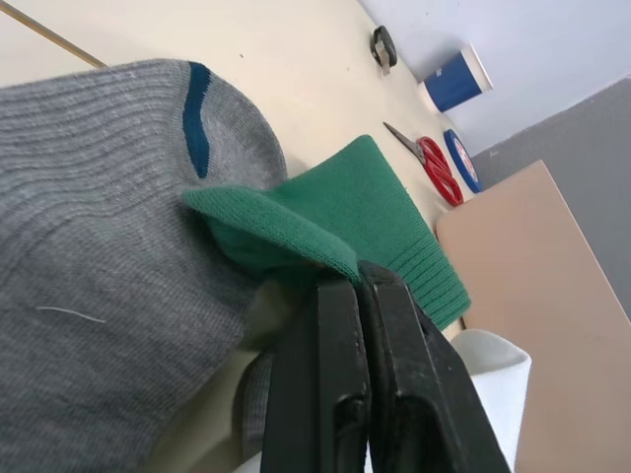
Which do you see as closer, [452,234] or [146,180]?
[146,180]

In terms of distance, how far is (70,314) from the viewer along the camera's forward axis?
6.9 centimetres

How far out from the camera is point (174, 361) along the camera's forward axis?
7.9cm

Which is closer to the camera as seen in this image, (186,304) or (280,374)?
(280,374)

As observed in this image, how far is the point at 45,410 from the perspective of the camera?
0.213ft

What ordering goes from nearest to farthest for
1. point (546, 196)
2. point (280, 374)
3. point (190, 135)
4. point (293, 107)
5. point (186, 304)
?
point (280, 374), point (186, 304), point (190, 135), point (293, 107), point (546, 196)

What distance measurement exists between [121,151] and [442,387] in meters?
0.083

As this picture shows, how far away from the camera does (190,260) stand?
0.292ft

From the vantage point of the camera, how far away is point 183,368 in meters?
0.080

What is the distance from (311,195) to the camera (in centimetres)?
14.0

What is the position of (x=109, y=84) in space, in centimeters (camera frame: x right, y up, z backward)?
(-5.4, 4.0, -10.0)

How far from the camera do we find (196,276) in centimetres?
8.9

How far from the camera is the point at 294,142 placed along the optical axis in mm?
205

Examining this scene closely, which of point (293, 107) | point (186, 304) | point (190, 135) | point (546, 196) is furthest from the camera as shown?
point (546, 196)

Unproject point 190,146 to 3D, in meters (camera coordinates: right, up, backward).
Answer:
(-0.036, 0.026, -0.113)

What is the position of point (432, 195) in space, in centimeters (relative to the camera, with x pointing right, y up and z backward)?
(11.7, 4.0, -39.1)

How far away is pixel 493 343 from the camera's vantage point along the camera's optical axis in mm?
148

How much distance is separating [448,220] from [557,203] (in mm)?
82

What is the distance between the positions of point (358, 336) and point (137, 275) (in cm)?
4.5

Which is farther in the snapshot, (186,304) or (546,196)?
(546,196)

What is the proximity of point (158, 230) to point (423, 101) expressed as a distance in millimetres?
572

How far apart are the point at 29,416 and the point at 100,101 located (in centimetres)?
7.0

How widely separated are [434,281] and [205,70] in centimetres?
10.3
